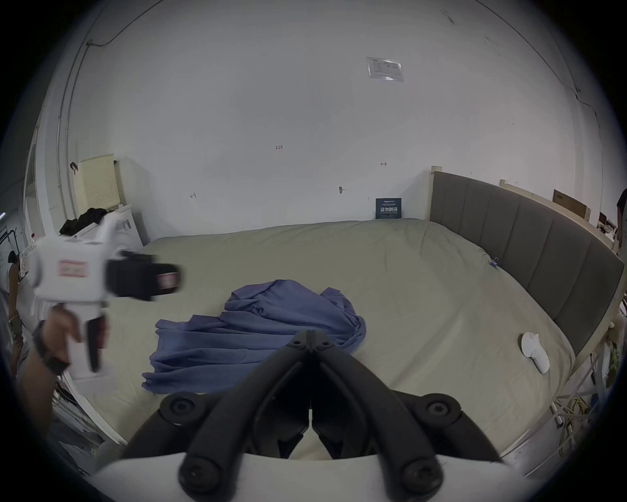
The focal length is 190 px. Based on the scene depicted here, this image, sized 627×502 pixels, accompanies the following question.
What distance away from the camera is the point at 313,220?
3.802 feet

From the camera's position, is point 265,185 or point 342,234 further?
point 265,185

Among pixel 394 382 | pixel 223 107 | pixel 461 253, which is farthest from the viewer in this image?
pixel 223 107

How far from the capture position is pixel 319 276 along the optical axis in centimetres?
60.0

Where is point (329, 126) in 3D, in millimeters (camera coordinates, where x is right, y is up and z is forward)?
(92, 708, 902)

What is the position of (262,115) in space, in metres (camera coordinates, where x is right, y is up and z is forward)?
(-0.296, 0.784, 0.862)

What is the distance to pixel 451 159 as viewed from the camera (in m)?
0.942

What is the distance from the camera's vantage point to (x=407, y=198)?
1.085m

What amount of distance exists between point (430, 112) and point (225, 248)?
148.0cm

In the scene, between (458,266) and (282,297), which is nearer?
(282,297)

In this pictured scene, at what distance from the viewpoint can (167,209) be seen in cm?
110.0

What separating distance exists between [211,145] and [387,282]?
1209 millimetres

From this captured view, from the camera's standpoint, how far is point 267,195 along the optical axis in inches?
42.65

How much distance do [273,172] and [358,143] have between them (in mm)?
528

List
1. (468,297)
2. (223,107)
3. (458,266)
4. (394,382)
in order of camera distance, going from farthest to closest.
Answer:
(223,107) → (458,266) → (468,297) → (394,382)

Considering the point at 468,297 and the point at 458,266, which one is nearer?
the point at 468,297

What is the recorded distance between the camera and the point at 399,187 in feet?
3.464

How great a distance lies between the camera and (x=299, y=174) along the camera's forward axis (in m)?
1.030

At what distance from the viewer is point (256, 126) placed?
89.1cm

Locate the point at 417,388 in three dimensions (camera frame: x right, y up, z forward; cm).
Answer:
(19.6, -25.7, 25.0)

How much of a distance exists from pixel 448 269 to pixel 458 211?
0.410 meters

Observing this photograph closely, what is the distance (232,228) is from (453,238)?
1.296m

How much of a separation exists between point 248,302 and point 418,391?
446 millimetres
